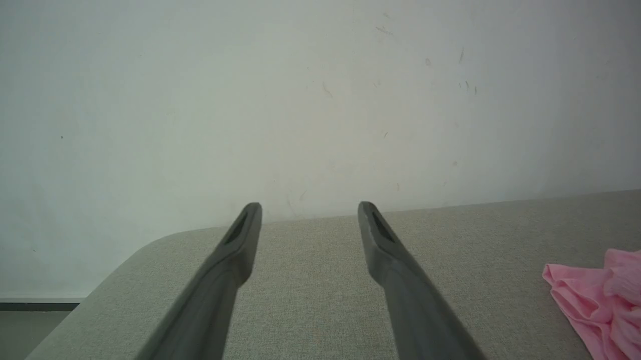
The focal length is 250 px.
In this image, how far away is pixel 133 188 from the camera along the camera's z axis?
23.19 inches

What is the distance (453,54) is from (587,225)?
343 millimetres

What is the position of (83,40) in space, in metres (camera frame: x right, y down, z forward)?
(-0.463, -0.264, 0.459)

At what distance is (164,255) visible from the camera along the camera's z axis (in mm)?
423

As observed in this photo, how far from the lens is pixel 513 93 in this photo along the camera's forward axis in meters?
0.47

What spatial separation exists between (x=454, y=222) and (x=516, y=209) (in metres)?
0.11

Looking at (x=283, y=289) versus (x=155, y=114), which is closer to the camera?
(x=283, y=289)

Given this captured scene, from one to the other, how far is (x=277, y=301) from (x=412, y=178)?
400mm

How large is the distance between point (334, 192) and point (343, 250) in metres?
0.23

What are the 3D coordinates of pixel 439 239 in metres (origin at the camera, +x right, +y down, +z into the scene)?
(0.172, 0.094, 0.350)

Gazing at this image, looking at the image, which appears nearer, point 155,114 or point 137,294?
point 137,294

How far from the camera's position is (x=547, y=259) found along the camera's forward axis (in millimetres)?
281

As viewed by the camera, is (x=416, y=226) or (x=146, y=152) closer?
(x=416, y=226)

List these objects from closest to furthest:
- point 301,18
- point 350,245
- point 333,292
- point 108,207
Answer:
point 333,292 → point 350,245 → point 301,18 → point 108,207

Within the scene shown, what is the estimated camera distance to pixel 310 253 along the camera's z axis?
36.6 cm

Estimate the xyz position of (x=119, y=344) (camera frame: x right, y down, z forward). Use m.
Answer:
(-0.218, 0.187, 0.257)

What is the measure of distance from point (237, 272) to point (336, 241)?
31.6 cm

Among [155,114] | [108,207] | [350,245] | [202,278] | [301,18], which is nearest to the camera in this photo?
[202,278]

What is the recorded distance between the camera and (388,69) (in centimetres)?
46.3

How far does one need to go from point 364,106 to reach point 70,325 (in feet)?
1.86

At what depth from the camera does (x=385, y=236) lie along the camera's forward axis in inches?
3.36

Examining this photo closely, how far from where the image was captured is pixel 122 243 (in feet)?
2.16

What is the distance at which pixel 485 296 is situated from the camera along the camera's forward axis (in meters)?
0.25
